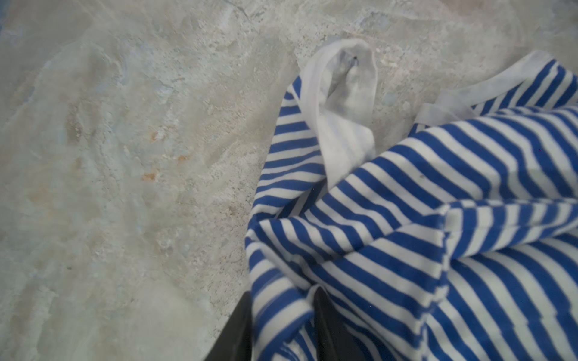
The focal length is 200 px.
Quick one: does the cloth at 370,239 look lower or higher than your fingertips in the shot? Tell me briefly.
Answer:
The cloth at 370,239 is higher in the shot.
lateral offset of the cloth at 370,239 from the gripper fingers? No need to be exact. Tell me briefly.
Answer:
Estimate: 37 mm to the right.
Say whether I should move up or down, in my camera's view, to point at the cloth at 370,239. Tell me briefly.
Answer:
Move the hand up.
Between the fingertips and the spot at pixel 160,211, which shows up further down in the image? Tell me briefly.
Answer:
The fingertips are further down in the image.
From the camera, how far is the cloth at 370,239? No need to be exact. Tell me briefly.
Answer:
About 86 mm.
